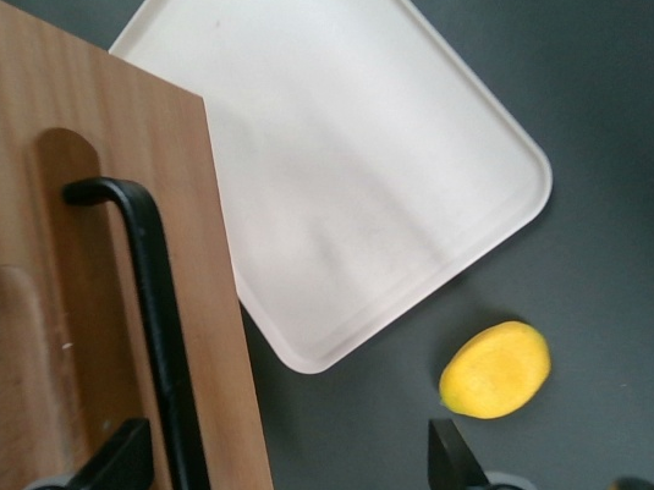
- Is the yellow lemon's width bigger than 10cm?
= nope
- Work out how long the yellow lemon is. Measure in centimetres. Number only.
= 8.2
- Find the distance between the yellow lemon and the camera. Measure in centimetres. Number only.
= 32.6
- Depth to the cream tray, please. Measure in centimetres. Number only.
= 39.4
